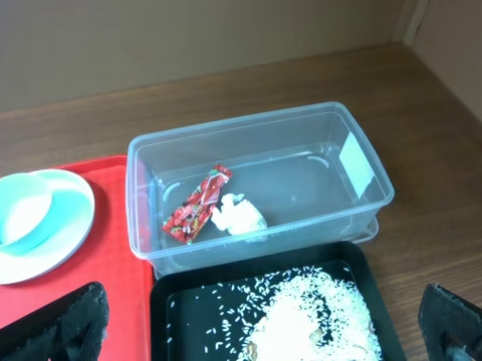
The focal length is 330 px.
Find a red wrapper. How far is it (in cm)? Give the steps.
Pixel: (196, 207)
Edge pixels: (174, 237), (228, 169)
Size in pixels = √((228 − 174)² + (237 − 169)²) = 87 px
Real size ≈ 13.0 cm
Depth = focal length × real size / size in pixels = 330 × 13.0 / 87 = 49.3 cm
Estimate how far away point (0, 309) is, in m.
0.41
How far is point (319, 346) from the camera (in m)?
0.38
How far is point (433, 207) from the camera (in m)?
0.50
